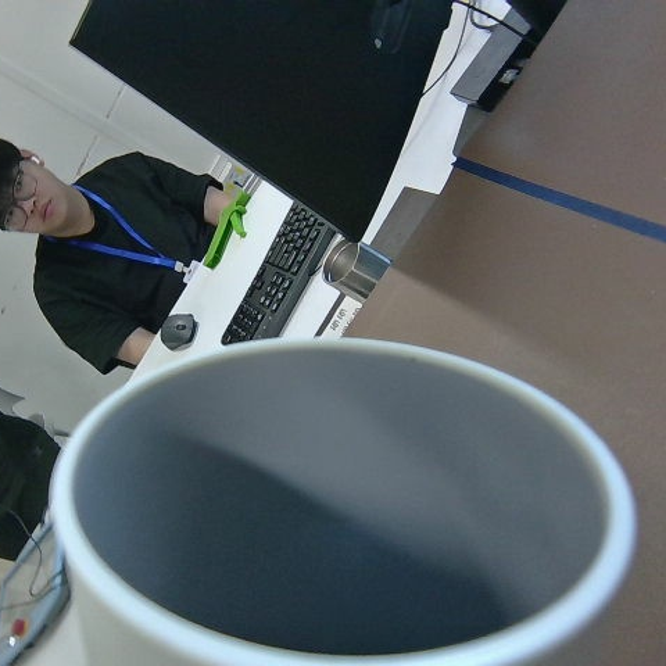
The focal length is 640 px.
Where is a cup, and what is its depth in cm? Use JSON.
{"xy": [271, 502], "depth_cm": 15.0}
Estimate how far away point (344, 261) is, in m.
0.668
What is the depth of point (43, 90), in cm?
220.8
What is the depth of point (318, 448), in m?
0.145
